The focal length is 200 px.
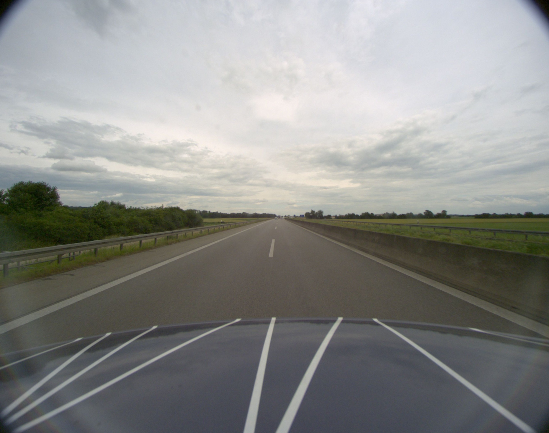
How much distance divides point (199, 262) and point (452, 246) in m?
7.98

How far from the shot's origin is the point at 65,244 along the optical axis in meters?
25.1

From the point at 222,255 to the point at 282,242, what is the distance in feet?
15.6

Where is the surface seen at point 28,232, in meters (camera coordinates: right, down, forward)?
(-28.10, 1.85, 22.50)

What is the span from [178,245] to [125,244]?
10.9ft

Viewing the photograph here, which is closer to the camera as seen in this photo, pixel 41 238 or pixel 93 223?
pixel 41 238

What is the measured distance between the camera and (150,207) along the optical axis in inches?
1730

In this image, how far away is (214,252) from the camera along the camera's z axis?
958 cm

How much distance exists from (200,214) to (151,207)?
20.7 m

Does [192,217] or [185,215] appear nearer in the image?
[185,215]

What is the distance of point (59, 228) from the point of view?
2427 centimetres

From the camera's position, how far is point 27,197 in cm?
3323

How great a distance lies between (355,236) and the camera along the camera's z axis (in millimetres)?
9875

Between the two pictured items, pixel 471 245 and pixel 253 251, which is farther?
pixel 253 251

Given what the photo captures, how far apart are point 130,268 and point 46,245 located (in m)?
27.6

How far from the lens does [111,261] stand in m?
7.84

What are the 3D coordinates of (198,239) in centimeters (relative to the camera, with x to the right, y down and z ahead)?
(-598, 182, 1553)

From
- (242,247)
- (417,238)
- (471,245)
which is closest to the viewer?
(471,245)

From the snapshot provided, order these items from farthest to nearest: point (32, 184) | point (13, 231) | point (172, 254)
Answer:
point (32, 184)
point (13, 231)
point (172, 254)

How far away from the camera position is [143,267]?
699 centimetres

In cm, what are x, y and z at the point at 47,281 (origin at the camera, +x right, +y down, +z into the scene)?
(-643, 185, 557)

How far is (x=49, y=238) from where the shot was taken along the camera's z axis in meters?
23.7

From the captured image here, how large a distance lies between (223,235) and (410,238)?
14.8 meters
